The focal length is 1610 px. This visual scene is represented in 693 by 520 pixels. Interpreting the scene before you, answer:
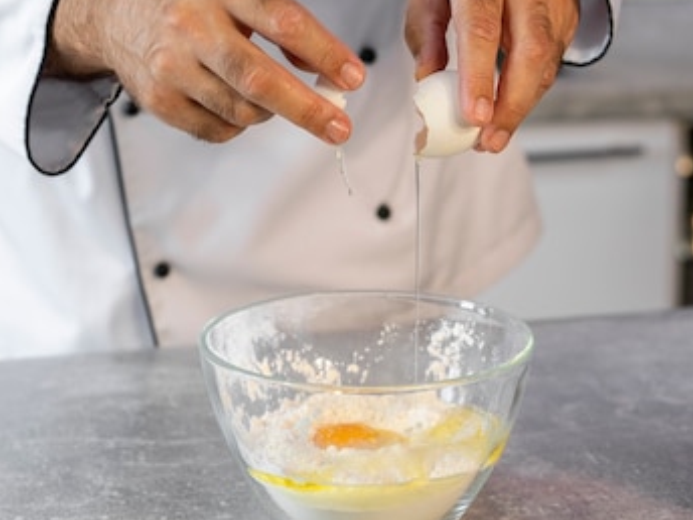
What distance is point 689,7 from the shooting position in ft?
9.76

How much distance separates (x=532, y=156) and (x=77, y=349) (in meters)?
0.97

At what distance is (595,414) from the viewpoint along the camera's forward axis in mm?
1252

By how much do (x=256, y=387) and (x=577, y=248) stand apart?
4.94ft

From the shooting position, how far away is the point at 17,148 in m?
1.27

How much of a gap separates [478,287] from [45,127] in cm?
65

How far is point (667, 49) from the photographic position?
2.63m

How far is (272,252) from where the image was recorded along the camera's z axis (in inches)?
63.7

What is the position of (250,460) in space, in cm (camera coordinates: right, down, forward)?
(-6, 13, 103)

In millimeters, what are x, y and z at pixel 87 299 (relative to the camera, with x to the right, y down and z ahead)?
(-259, 39, 1615)

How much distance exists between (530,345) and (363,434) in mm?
132

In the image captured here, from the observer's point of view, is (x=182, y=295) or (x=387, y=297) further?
(x=182, y=295)

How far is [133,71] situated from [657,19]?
191 centimetres

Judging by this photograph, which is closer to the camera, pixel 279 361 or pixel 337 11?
pixel 279 361

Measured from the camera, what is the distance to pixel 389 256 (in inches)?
65.5

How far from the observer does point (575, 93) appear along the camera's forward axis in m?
2.37

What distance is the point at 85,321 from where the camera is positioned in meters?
1.62

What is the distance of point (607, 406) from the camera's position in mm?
1268

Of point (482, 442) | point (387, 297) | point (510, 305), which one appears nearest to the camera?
point (482, 442)

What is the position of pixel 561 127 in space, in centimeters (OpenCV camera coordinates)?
(32, -20, 240)

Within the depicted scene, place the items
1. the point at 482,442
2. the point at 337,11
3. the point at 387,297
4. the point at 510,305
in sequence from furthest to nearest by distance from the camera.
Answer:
the point at 510,305 > the point at 337,11 > the point at 387,297 > the point at 482,442

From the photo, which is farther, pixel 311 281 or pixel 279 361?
pixel 311 281

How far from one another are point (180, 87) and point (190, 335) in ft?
1.77
